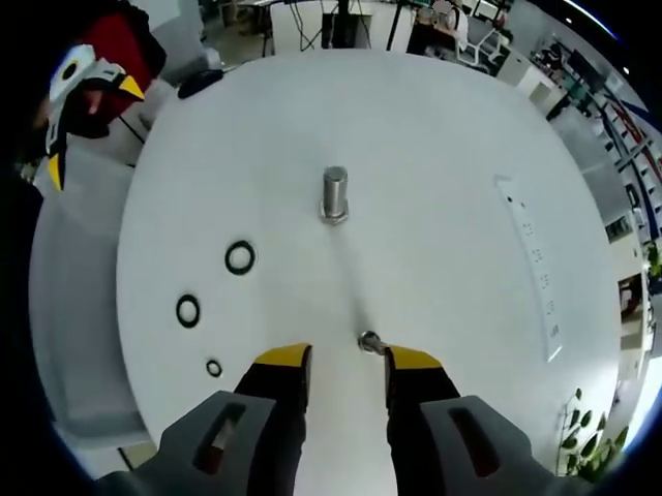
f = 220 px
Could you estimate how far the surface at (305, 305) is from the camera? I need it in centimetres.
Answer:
The depth is 19.3 cm.
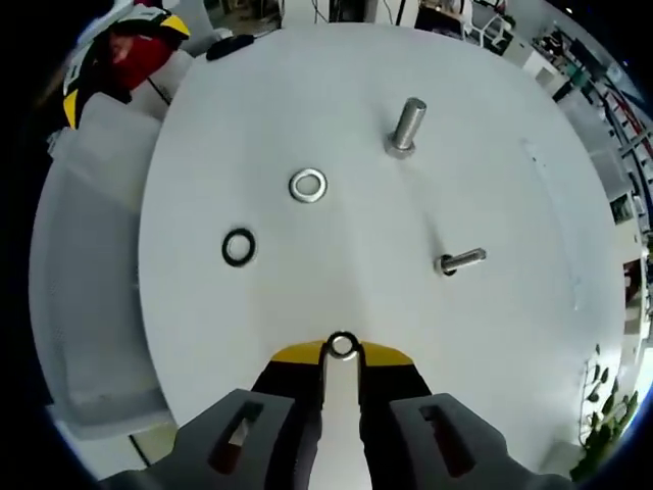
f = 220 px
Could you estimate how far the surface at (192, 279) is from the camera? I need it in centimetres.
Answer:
The depth is 16.8 cm.
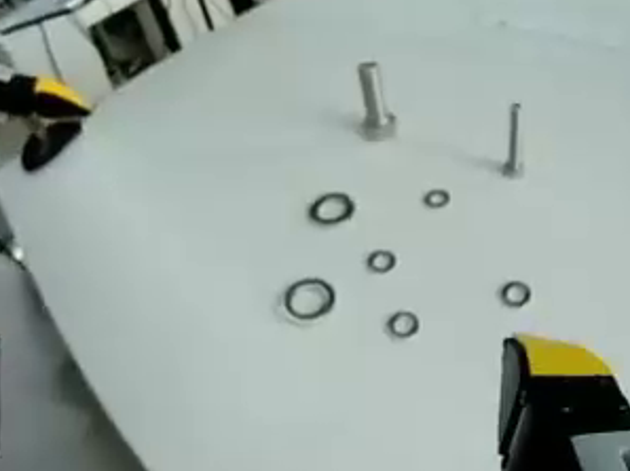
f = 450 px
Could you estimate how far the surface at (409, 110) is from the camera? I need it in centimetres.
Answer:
The depth is 40.4 cm.
